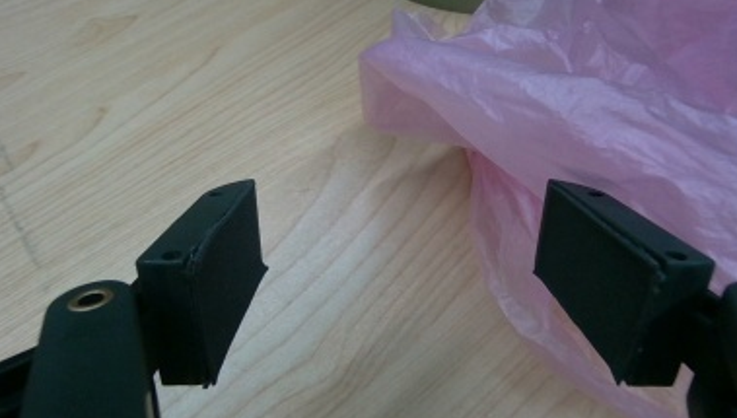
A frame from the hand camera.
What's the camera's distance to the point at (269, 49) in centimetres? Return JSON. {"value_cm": 22.4}
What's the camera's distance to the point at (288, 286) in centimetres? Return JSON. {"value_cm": 15.4}
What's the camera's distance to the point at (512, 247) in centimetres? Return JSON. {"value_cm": 15.3}
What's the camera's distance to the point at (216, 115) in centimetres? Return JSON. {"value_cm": 20.0}
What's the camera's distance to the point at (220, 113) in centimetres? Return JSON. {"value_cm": 20.1}
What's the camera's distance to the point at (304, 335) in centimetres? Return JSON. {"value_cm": 14.5}
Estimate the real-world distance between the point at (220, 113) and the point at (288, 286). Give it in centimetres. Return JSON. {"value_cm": 9.7}
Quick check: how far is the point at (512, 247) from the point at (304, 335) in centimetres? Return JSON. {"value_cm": 8.0}
